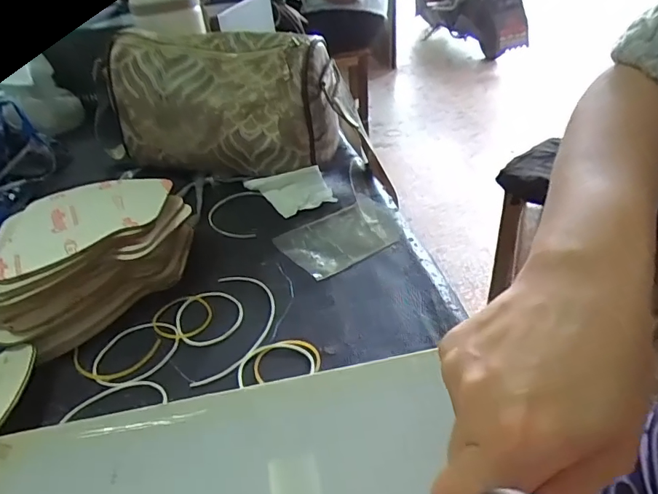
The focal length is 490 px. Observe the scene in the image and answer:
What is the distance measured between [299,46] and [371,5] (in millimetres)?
1994

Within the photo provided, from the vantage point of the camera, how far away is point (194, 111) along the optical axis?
487 mm

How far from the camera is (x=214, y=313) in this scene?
14.92 inches

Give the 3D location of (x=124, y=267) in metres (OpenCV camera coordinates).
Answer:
(-0.155, 0.015, 0.370)

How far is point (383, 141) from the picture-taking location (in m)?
2.53

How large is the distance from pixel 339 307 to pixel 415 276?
2.75 inches

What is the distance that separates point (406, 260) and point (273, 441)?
0.662 ft

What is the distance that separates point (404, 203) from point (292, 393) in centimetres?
173.3

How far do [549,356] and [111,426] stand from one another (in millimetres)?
237

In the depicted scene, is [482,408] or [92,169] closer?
[482,408]

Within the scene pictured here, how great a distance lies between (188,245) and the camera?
0.45 metres

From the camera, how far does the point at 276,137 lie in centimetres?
47.9

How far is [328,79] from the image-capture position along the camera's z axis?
1.596ft

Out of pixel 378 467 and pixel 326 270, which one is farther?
pixel 326 270

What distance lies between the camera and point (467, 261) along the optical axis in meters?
1.60

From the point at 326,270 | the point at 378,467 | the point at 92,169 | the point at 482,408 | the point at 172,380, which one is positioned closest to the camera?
the point at 482,408

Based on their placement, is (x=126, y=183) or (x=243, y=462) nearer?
(x=243, y=462)

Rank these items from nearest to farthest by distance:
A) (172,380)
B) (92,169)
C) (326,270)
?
(172,380), (326,270), (92,169)

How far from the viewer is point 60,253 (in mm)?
344

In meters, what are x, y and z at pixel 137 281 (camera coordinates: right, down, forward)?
(-0.150, 0.027, 0.382)

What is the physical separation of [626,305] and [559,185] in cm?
9.7

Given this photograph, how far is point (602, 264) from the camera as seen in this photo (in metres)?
0.20

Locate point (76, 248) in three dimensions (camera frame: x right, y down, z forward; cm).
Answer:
(-18.1, 0.1, 35.0)
